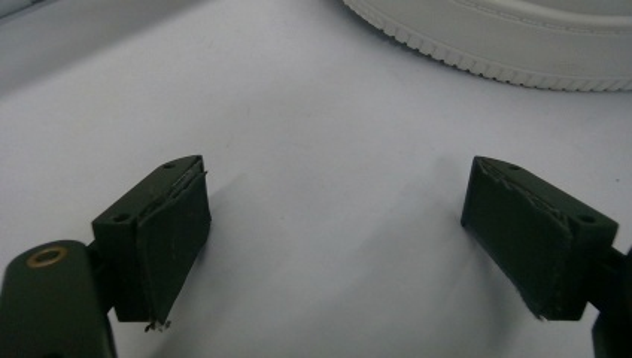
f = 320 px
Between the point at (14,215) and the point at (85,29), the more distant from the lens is the point at (85,29).
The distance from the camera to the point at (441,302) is 9.4 centimetres.
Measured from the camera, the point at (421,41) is 13.1 centimetres away.
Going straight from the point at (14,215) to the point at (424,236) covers 13.1 centimetres.
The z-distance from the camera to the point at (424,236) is 10.2 centimetres.
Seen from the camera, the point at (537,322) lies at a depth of 9.0 centimetres.
